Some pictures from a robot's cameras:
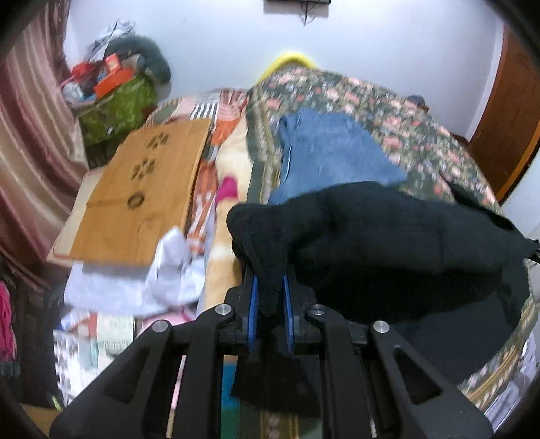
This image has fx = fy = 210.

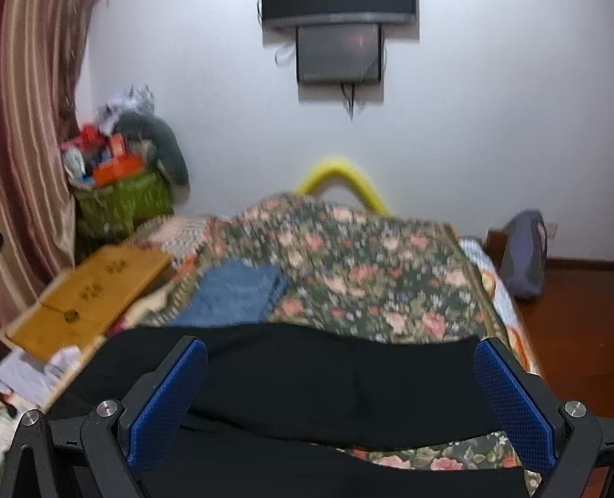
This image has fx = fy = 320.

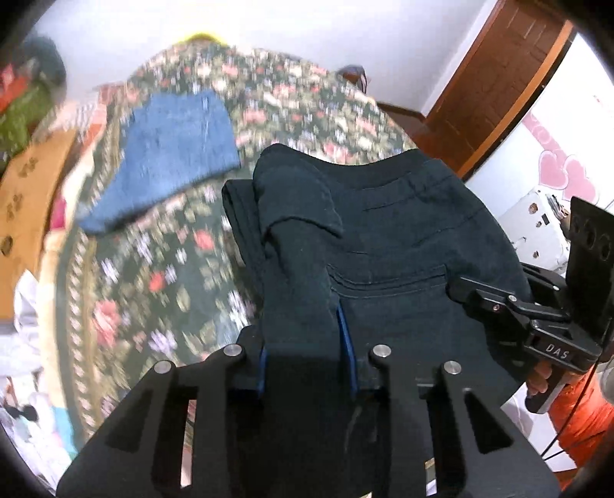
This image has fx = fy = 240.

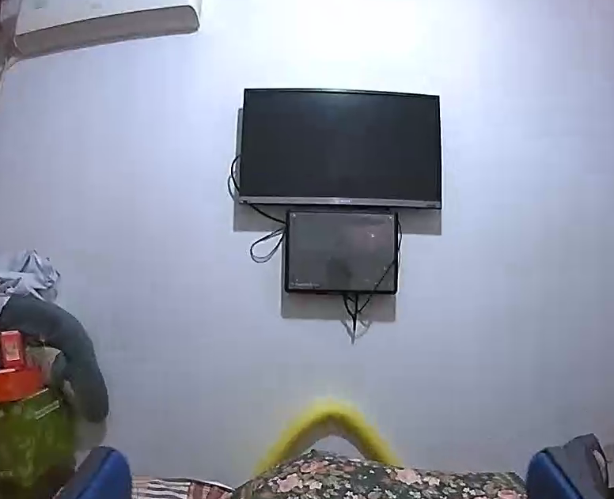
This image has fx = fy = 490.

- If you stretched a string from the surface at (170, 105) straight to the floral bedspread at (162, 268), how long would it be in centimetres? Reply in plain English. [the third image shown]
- I'd say 37.9cm.
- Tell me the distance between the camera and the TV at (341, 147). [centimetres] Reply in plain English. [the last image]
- 170.7cm.
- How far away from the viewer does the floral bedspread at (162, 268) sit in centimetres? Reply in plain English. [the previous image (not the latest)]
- Approximately 18.9cm.
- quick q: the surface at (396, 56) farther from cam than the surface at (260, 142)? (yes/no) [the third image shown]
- yes
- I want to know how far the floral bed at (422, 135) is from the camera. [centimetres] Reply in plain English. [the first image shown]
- The depth is 46.4cm.
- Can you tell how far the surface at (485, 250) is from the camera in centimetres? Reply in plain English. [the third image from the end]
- About 95.3cm.
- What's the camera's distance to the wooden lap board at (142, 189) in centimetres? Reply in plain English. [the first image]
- 42.3cm from the camera.
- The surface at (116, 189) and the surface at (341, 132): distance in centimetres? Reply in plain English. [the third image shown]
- approx 41.7cm
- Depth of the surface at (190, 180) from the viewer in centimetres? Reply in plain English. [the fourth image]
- Depth: 177.5cm.
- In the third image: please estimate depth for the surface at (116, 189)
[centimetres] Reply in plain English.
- Around 25.2cm.
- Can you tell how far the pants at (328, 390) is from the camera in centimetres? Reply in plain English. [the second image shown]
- Maybe 37.3cm.
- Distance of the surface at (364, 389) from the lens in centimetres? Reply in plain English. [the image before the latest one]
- Maybe 6.3cm.
